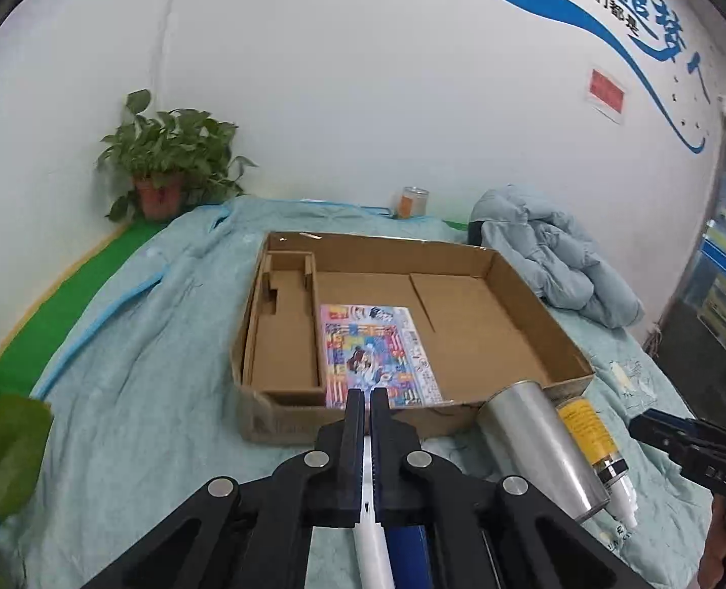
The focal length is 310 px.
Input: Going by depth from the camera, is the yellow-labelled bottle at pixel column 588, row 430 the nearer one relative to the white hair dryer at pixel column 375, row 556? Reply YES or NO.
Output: NO.
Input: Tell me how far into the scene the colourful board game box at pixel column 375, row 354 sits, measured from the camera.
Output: 40.0 centimeters.
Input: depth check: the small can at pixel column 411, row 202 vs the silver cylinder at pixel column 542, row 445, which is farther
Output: The small can.
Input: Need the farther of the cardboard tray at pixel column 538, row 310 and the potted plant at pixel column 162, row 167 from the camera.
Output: The potted plant.
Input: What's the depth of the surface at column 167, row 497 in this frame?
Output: 22.2 centimeters.
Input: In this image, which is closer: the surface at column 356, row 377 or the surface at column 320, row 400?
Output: The surface at column 320, row 400.
